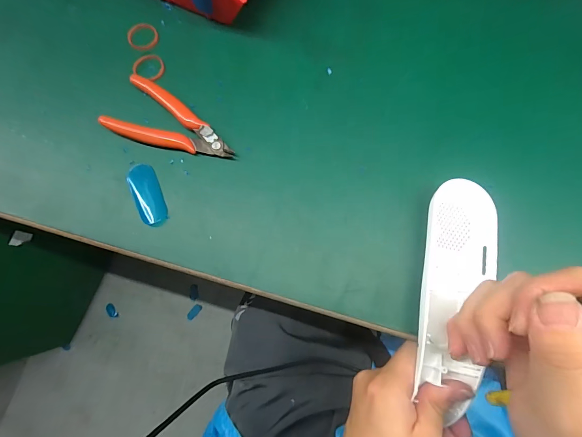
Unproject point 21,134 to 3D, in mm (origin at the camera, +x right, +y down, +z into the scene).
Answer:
(-258, -81, 296)

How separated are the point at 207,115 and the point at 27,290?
90.0cm

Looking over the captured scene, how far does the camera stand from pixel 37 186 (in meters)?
0.28

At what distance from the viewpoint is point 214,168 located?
273 mm

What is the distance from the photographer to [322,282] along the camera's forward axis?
0.817 ft

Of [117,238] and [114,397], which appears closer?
[117,238]

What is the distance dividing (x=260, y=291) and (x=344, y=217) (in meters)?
0.09

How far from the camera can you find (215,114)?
0.28m

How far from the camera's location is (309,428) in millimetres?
369

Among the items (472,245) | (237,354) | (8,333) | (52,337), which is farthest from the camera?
(52,337)

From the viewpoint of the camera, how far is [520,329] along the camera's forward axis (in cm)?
15.4

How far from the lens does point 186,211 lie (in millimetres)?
265

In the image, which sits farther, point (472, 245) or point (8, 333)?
point (8, 333)

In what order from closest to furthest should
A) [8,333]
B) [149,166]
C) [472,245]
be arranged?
[472,245], [149,166], [8,333]

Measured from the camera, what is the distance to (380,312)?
0.792 feet

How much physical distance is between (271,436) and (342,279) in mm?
253

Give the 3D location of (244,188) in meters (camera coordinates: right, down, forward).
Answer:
(-0.041, -0.026, 0.269)

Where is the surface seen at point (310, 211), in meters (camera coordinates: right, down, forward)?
(0.017, -0.006, 0.263)

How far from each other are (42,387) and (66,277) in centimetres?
39.0

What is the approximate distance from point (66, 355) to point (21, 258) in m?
0.41

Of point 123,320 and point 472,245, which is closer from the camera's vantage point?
point 472,245

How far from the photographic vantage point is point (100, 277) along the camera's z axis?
3.517ft

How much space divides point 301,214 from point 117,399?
1.10 meters
